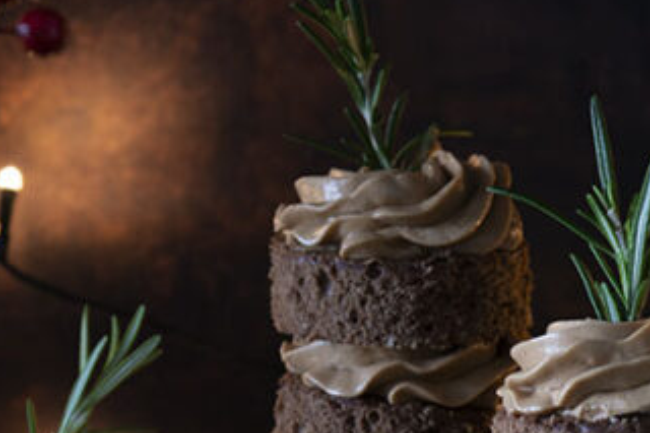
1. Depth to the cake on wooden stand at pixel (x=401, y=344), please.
approx. 73.2 cm
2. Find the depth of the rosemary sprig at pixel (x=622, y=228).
approx. 68.8 cm
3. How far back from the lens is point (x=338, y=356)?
approx. 73.7 cm
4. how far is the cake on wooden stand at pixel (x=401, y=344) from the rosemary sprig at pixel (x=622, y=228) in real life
approx. 7.0 cm
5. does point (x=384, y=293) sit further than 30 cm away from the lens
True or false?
true
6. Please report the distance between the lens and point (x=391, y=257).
approx. 72.9 cm
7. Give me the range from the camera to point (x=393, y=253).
approx. 72.8 cm
